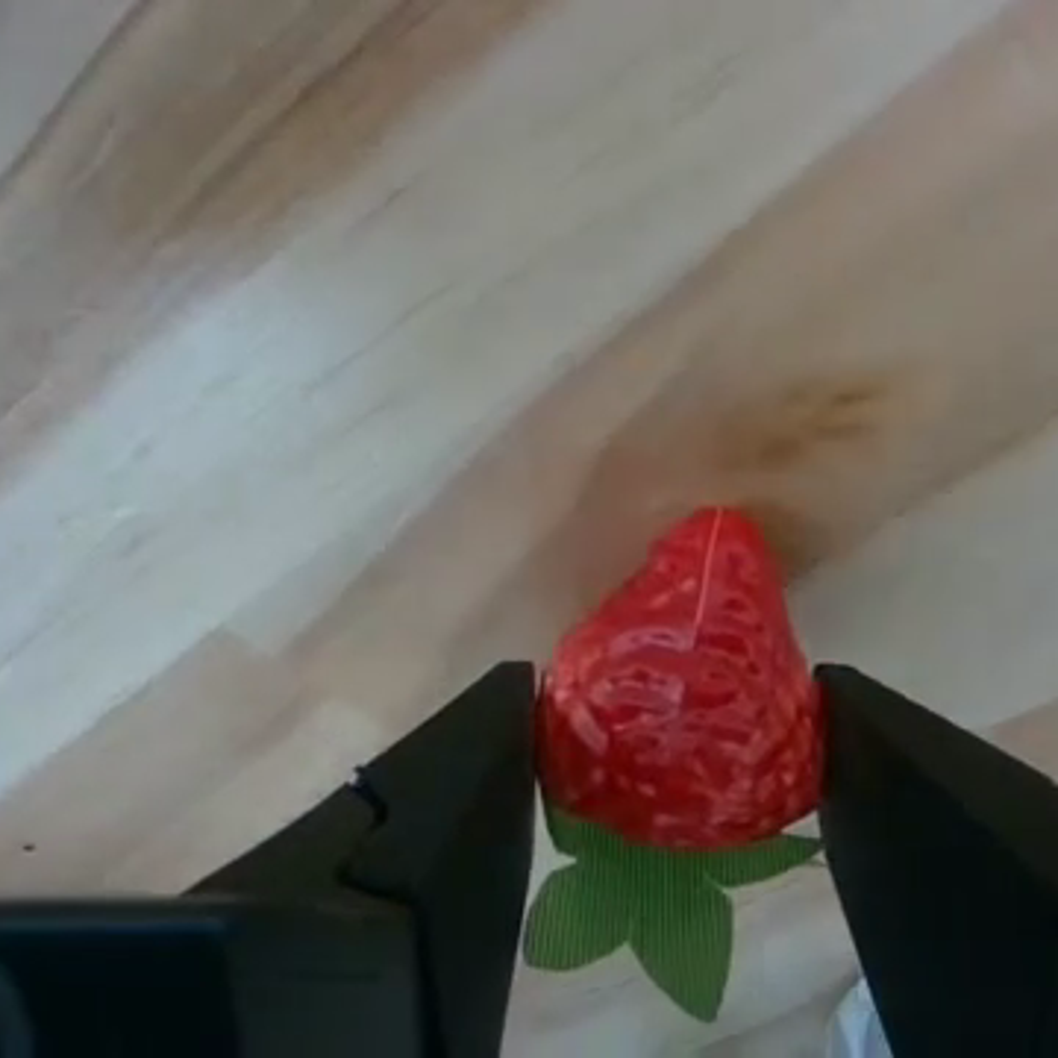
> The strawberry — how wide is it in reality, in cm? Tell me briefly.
Measured across, the strawberry comes to 2.5 cm.
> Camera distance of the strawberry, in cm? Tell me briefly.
The strawberry sits 8.5 cm from the camera.
